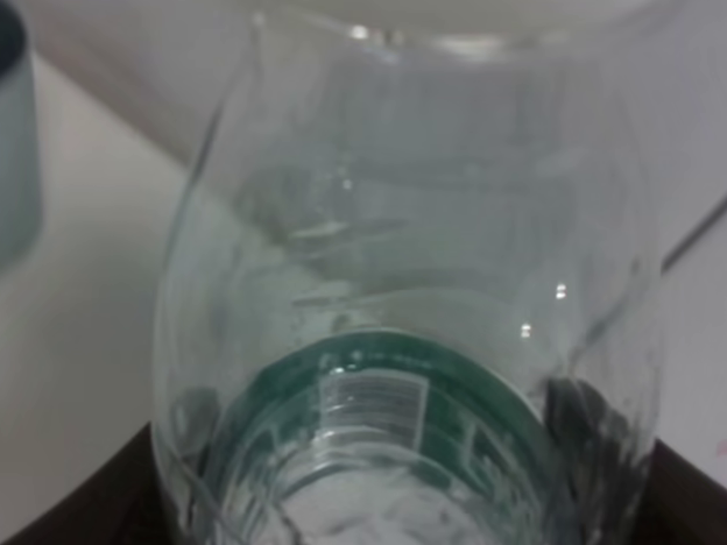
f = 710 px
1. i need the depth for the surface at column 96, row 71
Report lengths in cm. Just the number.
43.1
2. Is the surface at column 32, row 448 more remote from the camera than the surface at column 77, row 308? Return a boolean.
false
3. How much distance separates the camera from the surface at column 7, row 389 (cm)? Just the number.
28.8
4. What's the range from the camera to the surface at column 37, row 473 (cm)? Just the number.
27.3
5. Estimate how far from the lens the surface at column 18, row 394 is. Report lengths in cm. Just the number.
28.7
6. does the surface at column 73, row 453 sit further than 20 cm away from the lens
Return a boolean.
true
